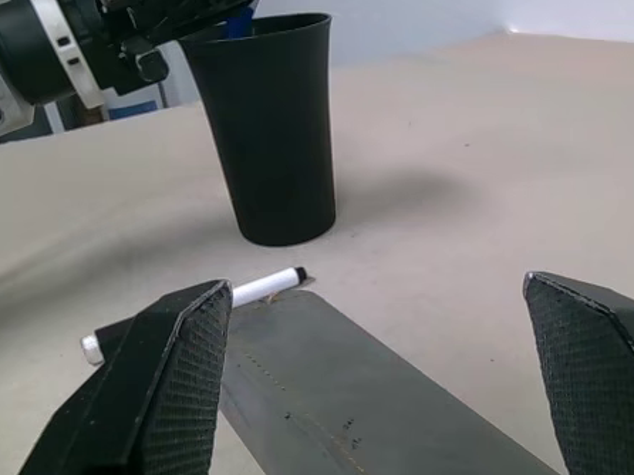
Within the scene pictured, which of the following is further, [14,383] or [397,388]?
[14,383]

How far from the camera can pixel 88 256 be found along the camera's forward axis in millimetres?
353

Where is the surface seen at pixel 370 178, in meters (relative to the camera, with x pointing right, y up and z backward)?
(0.038, 0.042, -0.405)

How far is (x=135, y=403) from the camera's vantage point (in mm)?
63

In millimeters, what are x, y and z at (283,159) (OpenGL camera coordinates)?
(-18, 42, -308)

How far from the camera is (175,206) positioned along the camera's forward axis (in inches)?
15.95

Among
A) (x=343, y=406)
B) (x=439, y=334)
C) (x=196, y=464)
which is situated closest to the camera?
(x=196, y=464)

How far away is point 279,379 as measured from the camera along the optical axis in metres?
0.182

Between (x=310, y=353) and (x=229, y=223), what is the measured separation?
19.0cm

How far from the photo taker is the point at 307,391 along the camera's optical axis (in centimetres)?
17.4

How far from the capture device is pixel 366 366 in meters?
0.183

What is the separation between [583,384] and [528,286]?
0.089 feet

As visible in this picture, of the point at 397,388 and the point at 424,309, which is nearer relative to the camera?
the point at 397,388

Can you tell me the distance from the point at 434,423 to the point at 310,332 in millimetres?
62

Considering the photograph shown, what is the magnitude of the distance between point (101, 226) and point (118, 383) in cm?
35.0

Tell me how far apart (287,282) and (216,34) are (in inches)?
5.27

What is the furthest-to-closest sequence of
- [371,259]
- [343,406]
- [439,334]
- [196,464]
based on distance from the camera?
[371,259] > [439,334] > [343,406] > [196,464]

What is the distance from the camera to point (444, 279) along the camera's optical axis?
10.65 inches

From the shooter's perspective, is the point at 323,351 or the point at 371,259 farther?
the point at 371,259

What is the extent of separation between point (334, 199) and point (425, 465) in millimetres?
223

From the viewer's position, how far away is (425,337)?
0.758 ft

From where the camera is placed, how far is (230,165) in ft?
1.035

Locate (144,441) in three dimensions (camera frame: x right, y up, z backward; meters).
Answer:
(-0.019, -0.022, -0.061)
